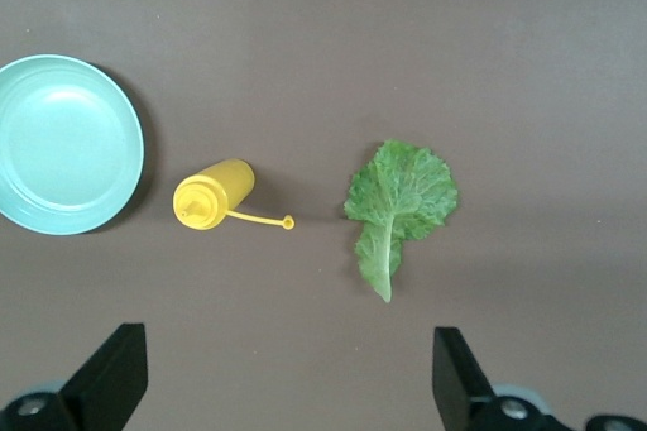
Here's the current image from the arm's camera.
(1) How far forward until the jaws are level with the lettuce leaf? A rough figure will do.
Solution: approximately 37 cm
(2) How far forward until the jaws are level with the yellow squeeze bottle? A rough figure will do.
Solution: approximately 25 cm
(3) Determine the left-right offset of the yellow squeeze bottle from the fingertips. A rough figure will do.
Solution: left: 8 cm
